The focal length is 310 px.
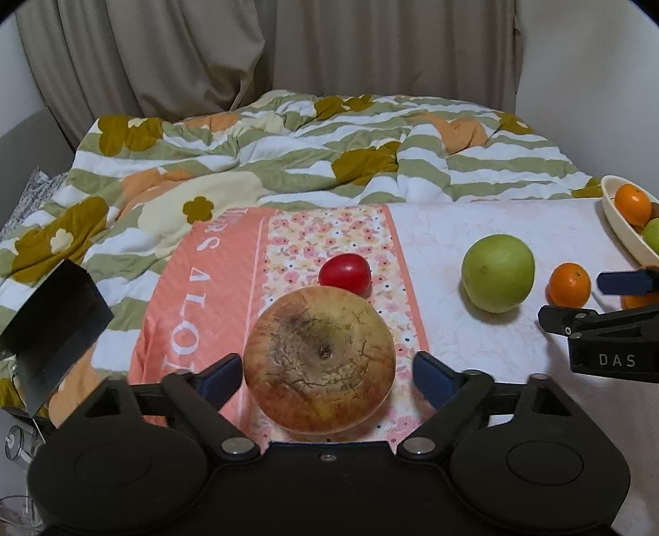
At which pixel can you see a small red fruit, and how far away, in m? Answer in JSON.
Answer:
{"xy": [344, 273], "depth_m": 0.202}

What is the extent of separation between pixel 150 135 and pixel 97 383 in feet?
2.317

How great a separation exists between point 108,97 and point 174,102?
1.158ft

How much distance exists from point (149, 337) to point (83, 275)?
0.526 m

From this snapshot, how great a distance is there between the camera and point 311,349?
122mm

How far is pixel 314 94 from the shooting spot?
1.162 m

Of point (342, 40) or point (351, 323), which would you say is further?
point (342, 40)

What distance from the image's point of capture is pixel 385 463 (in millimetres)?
57

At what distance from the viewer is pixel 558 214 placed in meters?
0.263

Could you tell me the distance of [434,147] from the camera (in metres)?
0.659

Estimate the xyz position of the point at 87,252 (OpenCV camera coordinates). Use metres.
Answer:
(-0.593, -0.086, 0.579)

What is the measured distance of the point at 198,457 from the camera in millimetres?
55

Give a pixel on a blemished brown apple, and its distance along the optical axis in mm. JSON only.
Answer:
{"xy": [319, 361], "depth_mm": 121}

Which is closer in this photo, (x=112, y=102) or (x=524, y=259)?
(x=524, y=259)

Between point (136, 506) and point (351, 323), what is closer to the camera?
point (136, 506)

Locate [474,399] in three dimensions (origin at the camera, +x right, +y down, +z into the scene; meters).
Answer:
(0.043, 0.033, 0.081)

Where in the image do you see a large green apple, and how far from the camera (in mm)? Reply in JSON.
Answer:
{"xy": [497, 271], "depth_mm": 168}

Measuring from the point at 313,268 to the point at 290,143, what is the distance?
24.16 inches

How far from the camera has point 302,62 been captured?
1.026m

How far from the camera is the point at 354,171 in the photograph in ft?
2.107
